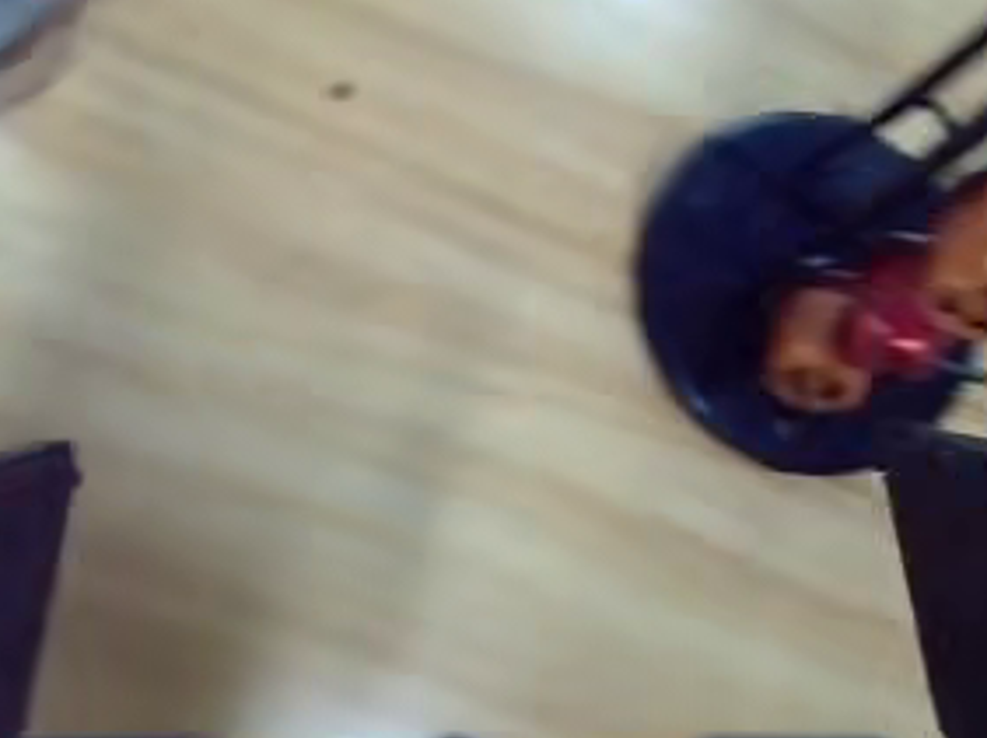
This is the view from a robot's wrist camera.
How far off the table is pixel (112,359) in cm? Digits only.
0.0

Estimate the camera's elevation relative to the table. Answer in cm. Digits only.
26.5

